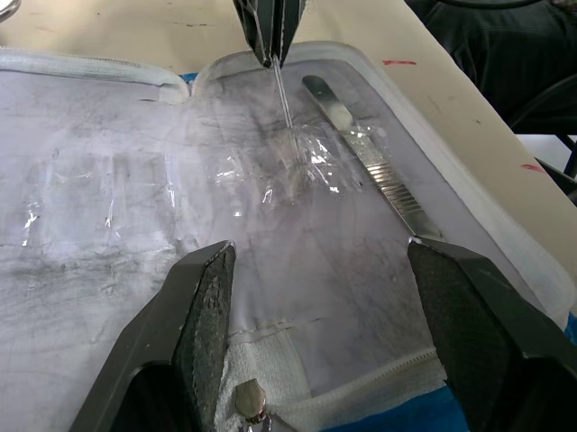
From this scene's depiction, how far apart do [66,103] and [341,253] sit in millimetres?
122

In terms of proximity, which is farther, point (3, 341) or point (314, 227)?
point (314, 227)

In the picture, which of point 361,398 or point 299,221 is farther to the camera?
point 299,221

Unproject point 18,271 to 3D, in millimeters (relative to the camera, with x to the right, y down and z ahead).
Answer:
(-70, 14, 90)

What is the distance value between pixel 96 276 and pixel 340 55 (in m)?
0.161

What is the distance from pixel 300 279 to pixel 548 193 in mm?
102

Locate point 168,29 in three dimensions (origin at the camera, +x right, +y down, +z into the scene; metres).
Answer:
(-0.073, -0.112, 0.210)

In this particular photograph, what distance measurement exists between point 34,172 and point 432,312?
4.89 inches

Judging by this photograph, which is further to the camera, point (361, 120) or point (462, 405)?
point (361, 120)

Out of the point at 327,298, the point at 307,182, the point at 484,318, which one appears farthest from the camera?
the point at 307,182

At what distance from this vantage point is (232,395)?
78 mm

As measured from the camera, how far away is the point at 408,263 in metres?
0.104

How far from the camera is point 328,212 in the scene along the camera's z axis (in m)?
0.114

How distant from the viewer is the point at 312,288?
0.316 ft

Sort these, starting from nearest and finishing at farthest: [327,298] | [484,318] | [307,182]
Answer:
[484,318] < [327,298] < [307,182]

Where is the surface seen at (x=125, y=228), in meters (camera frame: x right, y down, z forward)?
(-0.047, 0.003, 0.102)

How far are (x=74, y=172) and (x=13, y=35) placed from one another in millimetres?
144

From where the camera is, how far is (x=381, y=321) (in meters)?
0.092

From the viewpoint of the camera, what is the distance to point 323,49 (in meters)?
0.187

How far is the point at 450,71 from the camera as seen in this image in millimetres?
194

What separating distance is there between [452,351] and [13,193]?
0.127 meters

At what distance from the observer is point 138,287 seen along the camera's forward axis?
91 millimetres

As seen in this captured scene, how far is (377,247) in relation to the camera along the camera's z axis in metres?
0.106
